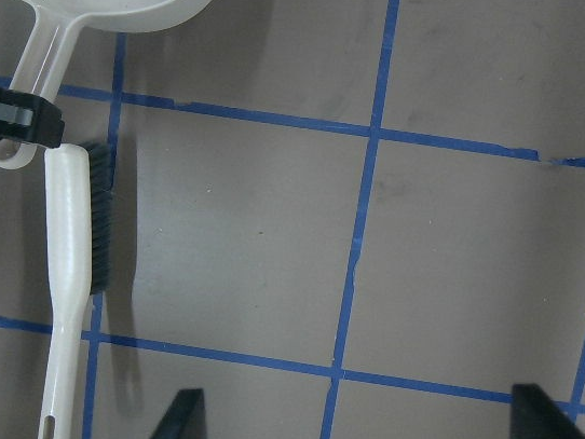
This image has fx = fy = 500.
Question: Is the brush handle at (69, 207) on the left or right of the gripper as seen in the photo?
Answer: Left

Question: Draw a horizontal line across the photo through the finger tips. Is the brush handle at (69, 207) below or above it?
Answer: Above

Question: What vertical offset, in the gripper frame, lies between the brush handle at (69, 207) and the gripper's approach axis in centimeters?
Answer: Up by 4.2 centimetres

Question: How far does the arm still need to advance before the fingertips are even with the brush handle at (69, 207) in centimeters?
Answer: Approx. 27.3 centimetres

